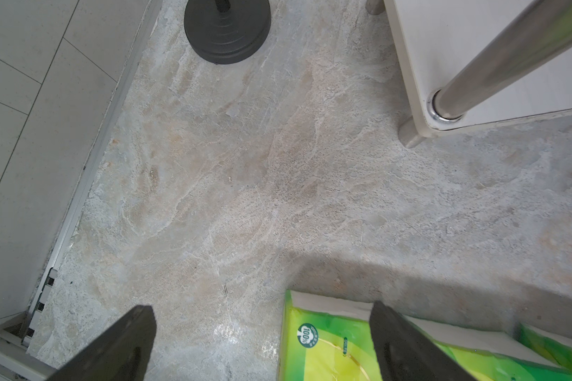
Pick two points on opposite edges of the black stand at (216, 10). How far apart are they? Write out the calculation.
Real span ≈ 11.0 cm
Edges: (188, 1), (269, 29)
Span in the image = √((269 - 188)² + (29 - 1)²) = 86 px
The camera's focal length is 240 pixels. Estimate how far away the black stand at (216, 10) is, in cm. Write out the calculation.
Distance = focal length × real span / span in the image = 240 × 11.0 / 86 = 30.7 cm
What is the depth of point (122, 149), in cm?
29.4
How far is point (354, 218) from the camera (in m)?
0.251
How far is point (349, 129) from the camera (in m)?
0.267
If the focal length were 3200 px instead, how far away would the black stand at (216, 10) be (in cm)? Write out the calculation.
Distance = focal length × real span / span in the image = 3200 × 11.0 / 86 = 409.3 cm
